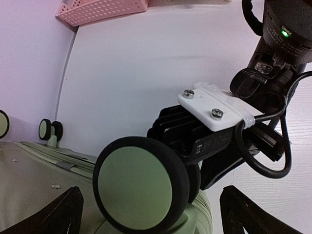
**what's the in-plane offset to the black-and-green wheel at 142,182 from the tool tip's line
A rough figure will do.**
Left 4 mm; up 21 mm.

